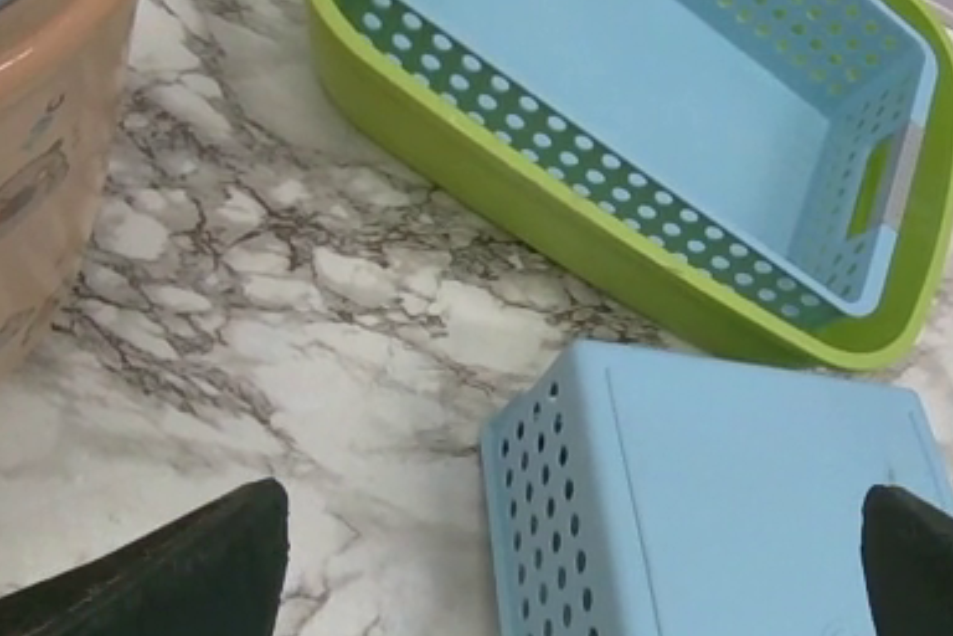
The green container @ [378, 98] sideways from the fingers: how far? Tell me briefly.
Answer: Estimate: 9.4 cm left.
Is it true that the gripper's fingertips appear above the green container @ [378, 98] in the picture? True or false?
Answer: False.
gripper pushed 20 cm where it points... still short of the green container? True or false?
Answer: True
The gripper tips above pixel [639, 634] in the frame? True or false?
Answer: True.
